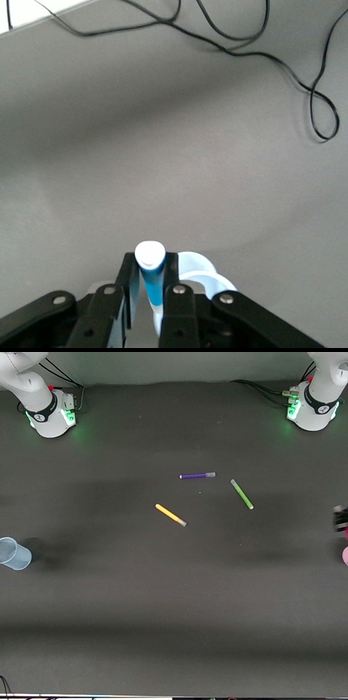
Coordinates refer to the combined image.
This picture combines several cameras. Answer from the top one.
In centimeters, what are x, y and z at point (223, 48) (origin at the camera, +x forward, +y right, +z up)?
(40.2, 6.9, 17.9)

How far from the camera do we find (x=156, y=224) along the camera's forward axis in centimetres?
38.2

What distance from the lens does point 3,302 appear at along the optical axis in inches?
14.37

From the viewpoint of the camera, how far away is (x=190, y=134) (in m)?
0.392

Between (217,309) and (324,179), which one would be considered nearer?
(217,309)

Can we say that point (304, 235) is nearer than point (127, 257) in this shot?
No

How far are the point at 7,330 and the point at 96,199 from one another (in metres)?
0.293

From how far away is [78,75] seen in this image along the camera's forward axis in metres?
0.389

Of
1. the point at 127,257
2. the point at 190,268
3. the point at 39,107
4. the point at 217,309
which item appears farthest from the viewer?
the point at 39,107

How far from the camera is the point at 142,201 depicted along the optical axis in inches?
15.08

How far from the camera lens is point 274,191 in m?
0.394

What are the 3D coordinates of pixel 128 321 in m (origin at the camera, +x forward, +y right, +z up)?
(0.130, -0.021, -0.069)

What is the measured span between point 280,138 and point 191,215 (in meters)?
0.165

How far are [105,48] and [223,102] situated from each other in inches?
7.25

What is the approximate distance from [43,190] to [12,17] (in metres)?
0.256

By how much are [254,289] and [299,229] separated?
0.337ft

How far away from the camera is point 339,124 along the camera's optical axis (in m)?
0.402

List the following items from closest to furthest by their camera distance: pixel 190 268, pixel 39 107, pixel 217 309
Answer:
1. pixel 217 309
2. pixel 190 268
3. pixel 39 107

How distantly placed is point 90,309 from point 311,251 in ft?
1.205

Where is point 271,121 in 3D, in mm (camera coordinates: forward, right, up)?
(399, 137, 74)

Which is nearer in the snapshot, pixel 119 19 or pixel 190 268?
pixel 190 268

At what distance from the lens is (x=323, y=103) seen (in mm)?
404

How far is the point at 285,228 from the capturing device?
1.284ft
